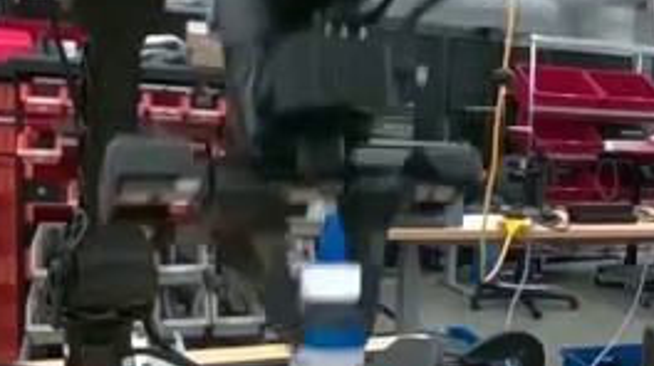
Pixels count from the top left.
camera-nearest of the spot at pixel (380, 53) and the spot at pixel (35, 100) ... the spot at pixel (380, 53)
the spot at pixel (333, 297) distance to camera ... 15 inches
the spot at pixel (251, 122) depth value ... 15 inches
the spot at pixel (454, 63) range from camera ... 188 inches
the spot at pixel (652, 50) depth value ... 212 inches
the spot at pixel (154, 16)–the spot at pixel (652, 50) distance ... 212 inches
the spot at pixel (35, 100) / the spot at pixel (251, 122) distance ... 88 inches
